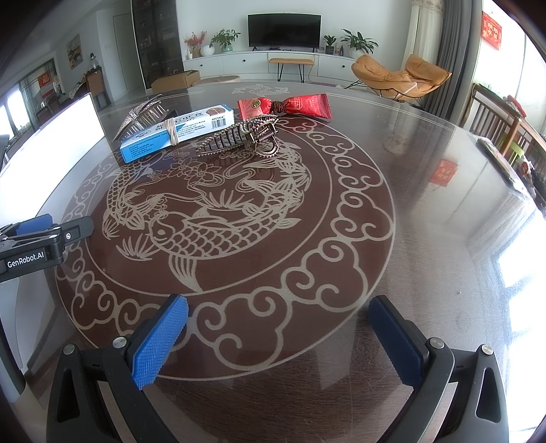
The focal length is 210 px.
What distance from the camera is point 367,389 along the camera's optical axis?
0.078 m

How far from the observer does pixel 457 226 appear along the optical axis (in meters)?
0.147

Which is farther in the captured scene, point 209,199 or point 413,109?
point 413,109

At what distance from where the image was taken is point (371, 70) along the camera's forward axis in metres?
1.458

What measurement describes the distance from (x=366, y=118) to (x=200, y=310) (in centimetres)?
32.9

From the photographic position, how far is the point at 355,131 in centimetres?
24.7

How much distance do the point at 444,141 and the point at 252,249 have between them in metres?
0.378

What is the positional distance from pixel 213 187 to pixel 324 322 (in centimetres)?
13.6

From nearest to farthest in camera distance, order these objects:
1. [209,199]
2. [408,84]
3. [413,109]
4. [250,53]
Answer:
[209,199] → [413,109] → [408,84] → [250,53]

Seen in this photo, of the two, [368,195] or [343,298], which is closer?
[343,298]

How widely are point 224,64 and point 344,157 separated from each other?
114.15 inches

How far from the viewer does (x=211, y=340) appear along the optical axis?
0.326 ft

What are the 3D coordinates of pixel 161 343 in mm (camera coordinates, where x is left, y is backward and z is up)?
(51, -75, -55)

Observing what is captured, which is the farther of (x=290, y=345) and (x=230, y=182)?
(x=230, y=182)

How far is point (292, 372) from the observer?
0.290 ft

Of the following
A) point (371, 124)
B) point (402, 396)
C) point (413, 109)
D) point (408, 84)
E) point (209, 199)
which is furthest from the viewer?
point (408, 84)

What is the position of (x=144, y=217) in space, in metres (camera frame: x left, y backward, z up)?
(0.108, -0.156, 0.005)

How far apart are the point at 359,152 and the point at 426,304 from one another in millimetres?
169

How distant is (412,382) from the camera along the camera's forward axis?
0.162 ft

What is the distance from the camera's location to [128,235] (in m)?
0.145

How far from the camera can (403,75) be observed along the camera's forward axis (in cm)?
111.4

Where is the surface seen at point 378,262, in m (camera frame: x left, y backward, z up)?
(-0.070, -0.128, -0.026)

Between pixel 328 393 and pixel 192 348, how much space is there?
0.252 feet
